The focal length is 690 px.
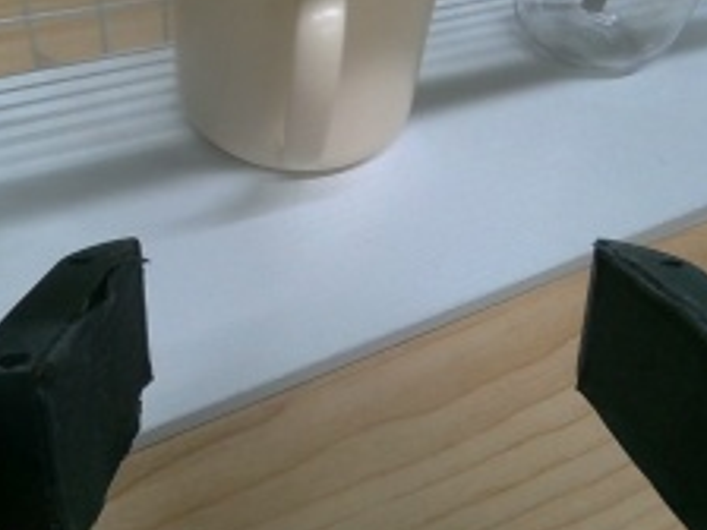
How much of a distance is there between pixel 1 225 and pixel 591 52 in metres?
0.24

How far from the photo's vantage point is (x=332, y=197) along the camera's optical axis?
0.23 m

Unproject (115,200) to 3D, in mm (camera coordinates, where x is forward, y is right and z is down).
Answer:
(212, -76, -21)

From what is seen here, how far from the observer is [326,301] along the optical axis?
0.664ft

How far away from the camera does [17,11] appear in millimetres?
288

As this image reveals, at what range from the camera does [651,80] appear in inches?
11.89

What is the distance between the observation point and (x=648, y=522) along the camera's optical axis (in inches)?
7.66

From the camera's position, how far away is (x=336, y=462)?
18.9 centimetres

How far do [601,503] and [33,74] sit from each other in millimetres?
236

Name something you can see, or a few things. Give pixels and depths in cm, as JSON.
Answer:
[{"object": "white shelf", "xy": [449, 200], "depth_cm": 23.6}, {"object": "mug", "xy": [314, 11], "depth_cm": 15.8}]

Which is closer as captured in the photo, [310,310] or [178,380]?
[178,380]

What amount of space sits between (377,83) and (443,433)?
106 mm

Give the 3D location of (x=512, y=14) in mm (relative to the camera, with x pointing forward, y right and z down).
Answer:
(318, 72, -115)

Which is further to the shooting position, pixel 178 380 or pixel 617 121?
pixel 617 121

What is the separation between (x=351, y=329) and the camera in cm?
19.8

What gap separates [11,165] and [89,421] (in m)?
0.17

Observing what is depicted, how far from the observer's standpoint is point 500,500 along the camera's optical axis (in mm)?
191

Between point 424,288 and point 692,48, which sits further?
point 692,48
